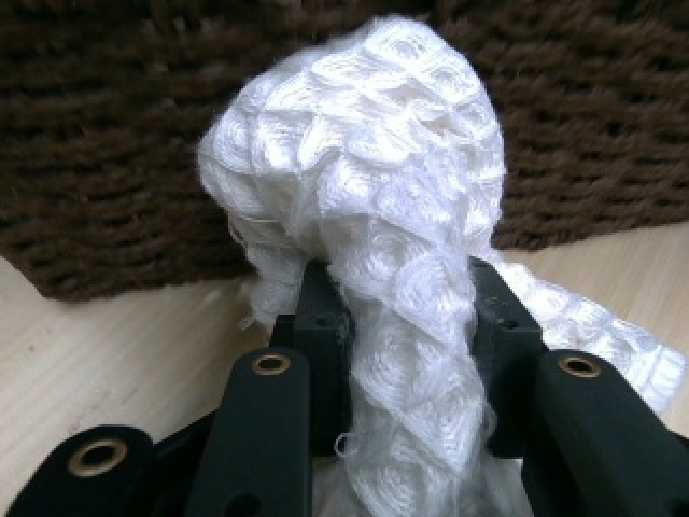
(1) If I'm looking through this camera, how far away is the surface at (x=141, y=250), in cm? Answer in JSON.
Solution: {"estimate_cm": 14.9}
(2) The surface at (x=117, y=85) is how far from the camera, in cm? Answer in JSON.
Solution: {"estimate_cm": 10.0}
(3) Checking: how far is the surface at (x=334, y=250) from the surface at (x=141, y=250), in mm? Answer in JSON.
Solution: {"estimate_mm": 92}
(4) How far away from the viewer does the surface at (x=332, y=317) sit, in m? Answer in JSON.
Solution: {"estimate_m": 0.078}
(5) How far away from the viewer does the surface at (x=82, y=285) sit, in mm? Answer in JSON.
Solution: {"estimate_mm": 159}
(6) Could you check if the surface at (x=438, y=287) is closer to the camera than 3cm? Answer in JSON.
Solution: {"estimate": false}
